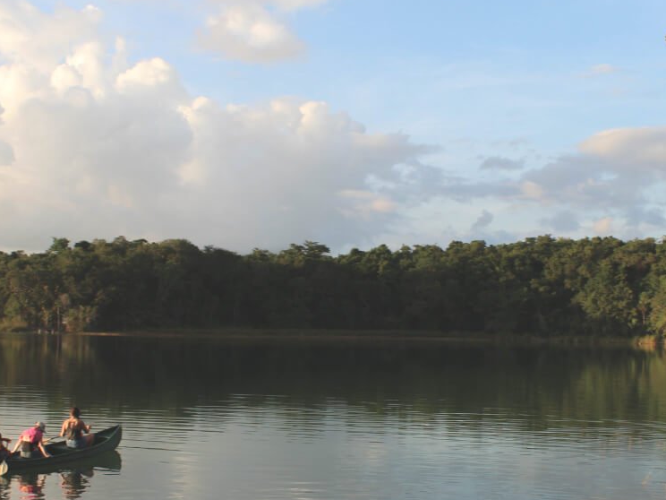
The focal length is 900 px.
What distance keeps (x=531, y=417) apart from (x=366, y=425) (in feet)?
21.5

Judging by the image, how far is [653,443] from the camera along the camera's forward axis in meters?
26.3

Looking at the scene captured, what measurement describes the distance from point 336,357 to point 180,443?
4367cm

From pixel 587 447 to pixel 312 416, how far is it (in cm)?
1015

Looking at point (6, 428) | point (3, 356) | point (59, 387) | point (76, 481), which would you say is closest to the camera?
point (76, 481)

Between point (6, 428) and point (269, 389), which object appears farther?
point (269, 389)

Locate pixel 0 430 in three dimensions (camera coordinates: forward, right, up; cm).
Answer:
(2692, -991, -539)

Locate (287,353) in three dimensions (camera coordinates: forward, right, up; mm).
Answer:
(72550, -3647, -8385)

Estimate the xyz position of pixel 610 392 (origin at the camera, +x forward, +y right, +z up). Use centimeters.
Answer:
(4227, 1318, -680)

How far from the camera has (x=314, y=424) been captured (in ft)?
96.4

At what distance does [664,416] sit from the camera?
109ft

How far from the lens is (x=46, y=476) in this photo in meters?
20.5

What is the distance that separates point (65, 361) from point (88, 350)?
14.4m

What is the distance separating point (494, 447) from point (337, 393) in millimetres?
15458

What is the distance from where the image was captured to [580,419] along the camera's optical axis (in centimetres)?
3151

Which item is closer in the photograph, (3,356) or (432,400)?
(432,400)

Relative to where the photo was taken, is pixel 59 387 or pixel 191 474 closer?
pixel 191 474

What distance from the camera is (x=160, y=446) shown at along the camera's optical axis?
24494 millimetres

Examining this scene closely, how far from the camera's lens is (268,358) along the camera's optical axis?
211 feet

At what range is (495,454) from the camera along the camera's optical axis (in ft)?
77.2

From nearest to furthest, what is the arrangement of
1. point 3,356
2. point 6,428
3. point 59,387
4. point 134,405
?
point 6,428 → point 134,405 → point 59,387 → point 3,356

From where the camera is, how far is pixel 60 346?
78.5 m

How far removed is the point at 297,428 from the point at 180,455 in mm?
6015
